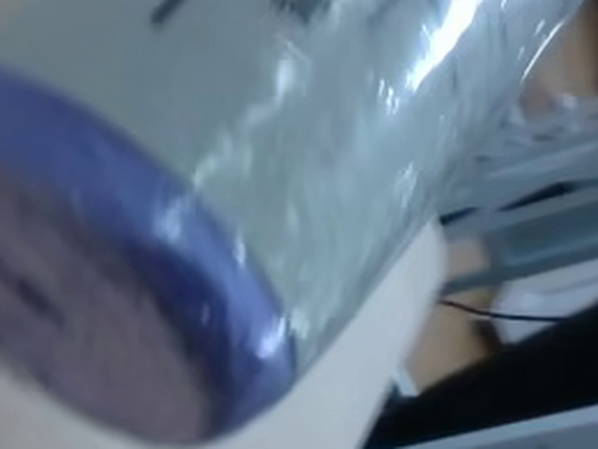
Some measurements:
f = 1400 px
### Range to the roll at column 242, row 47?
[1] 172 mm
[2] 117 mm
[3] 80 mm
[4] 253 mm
1

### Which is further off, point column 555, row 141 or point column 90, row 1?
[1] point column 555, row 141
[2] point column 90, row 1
1

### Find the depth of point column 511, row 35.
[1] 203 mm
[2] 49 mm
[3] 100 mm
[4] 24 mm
1

